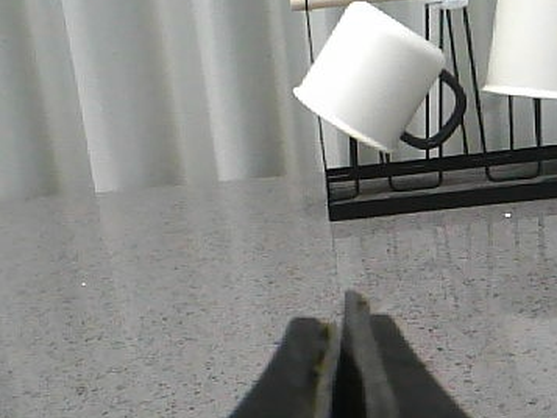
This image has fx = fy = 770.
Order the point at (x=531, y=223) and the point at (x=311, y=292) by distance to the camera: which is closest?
the point at (x=311, y=292)

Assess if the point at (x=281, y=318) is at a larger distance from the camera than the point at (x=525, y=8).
no

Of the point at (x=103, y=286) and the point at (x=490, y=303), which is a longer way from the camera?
the point at (x=103, y=286)

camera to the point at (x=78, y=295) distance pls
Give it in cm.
around 52.4 centimeters

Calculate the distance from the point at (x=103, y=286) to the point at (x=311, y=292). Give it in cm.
around 15.0 centimeters

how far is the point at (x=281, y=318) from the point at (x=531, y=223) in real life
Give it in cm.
around 21.7 centimeters

